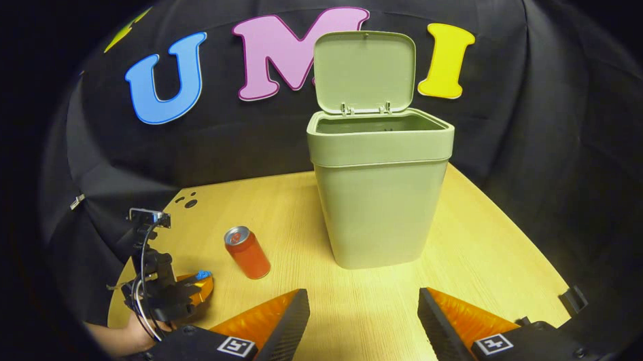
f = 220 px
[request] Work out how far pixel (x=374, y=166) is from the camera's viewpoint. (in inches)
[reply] about 10.8 in
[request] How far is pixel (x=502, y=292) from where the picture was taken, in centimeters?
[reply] about 25.5 cm
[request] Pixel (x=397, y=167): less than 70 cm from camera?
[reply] yep
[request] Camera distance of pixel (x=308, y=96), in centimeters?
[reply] about 58.3 cm
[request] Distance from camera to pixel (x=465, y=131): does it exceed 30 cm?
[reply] yep
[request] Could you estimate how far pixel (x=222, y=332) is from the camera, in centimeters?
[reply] about 7.9 cm
